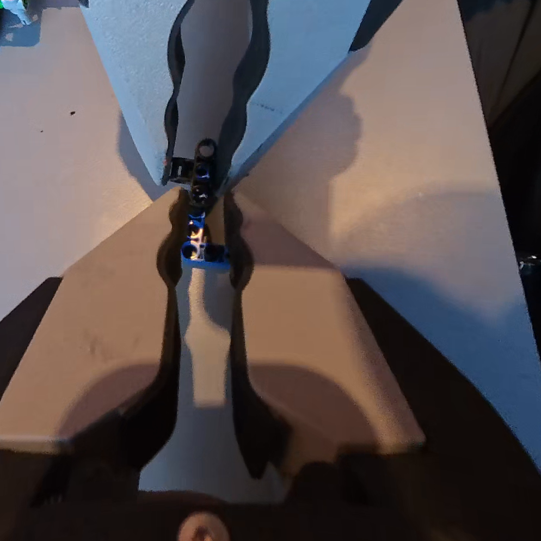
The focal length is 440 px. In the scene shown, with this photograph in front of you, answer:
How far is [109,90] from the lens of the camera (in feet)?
0.55

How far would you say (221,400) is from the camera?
16.3 centimetres

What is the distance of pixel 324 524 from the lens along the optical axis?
5.5 centimetres

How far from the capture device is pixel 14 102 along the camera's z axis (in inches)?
6.34

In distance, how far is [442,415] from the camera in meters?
0.07

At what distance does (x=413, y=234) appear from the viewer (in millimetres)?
183

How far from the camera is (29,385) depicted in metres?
0.07

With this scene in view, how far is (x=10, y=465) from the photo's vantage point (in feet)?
0.19

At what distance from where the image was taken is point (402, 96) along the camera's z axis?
18.9 cm
